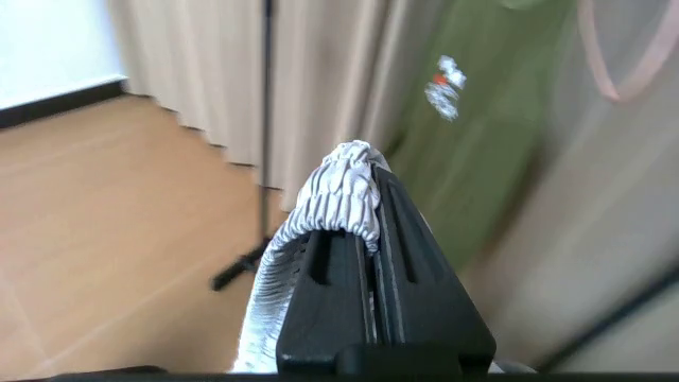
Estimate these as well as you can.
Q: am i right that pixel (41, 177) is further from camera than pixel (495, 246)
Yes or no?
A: yes
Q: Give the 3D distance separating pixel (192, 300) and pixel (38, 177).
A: 787mm
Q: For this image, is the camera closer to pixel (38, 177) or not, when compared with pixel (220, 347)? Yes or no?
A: no
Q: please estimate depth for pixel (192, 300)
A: 975mm
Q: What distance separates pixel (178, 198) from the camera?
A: 1206mm
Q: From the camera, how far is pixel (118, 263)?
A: 1027mm
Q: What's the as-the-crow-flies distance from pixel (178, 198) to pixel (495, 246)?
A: 1021mm
